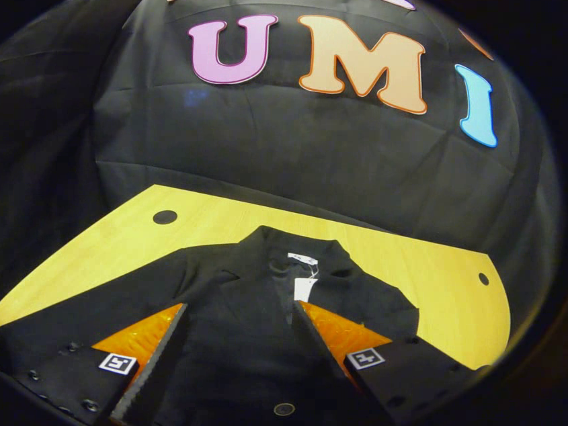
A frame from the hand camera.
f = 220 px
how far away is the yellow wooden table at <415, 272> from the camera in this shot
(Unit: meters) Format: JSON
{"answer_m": 0.384}
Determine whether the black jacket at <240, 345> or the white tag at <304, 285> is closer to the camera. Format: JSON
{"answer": "black jacket"}
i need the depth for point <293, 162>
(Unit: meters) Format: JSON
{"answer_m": 0.622}
